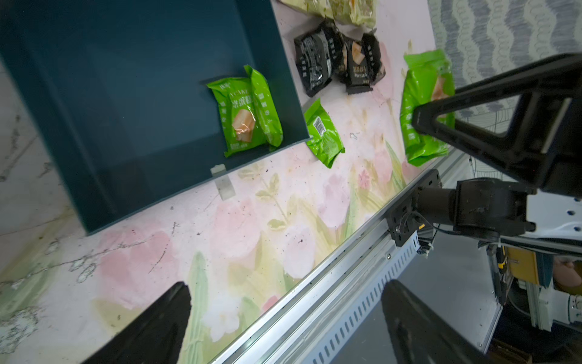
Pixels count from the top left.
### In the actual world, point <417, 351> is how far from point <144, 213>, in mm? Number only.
214

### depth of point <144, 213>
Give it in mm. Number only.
187

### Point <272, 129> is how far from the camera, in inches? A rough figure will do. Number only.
8

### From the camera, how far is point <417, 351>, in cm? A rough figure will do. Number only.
8

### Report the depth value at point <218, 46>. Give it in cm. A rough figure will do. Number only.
22

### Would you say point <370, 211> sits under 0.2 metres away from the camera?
No

